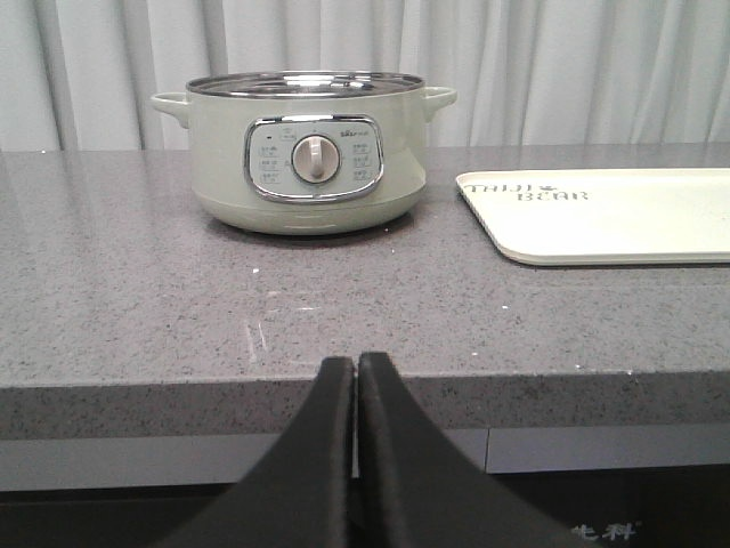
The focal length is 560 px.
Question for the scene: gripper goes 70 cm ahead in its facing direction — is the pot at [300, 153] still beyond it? No.
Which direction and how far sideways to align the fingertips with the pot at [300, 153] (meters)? 0.037 m to the left.
